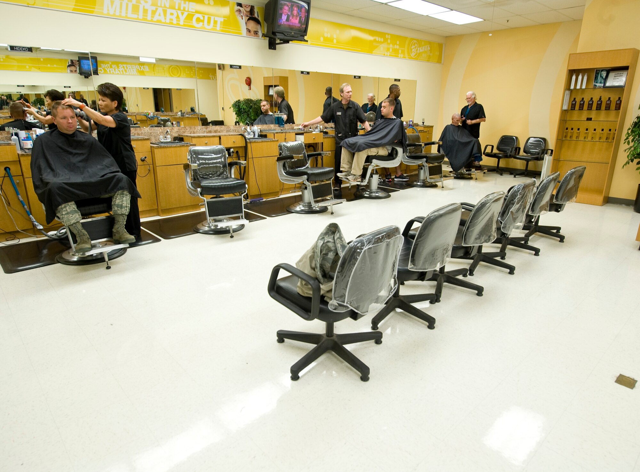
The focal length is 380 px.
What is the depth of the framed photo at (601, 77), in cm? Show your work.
Endpoints: (601, 69), (599, 87)
Physical size ≈ 26.2 cm
Size in the image = √((601 − 599)² + (87 − 69)²) = 18 px
Distance = focal length × physical size ÷ size in the image = 380 × 26.2 ÷ 18 = 553.1 cm
